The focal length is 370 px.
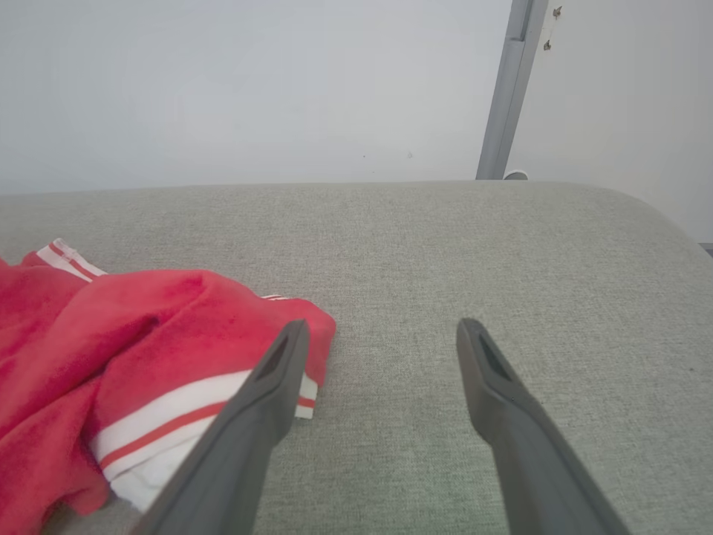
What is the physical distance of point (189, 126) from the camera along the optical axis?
0.481 meters

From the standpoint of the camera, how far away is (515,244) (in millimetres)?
285

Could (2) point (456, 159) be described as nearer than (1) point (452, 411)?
No

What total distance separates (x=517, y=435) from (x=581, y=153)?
0.680 meters

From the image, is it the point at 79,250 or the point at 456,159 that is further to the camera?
the point at 456,159

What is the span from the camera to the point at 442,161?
537mm

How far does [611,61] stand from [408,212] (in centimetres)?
45.2

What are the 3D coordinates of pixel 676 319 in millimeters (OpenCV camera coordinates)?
(211, 34, 229)

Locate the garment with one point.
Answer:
[11, 357]

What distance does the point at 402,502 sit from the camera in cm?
15.2

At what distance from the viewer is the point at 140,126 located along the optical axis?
0.476 meters

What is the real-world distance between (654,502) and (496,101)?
48.7cm

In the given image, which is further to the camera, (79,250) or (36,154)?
(36,154)

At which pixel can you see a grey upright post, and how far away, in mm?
[501, 89], 504 mm

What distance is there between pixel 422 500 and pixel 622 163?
0.704 metres

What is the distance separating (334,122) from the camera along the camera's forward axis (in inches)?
19.26

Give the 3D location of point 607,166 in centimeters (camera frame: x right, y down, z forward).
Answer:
(44.3, -17.9, 62.3)

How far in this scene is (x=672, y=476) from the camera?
15.5cm

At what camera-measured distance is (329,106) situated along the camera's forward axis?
47.4 cm
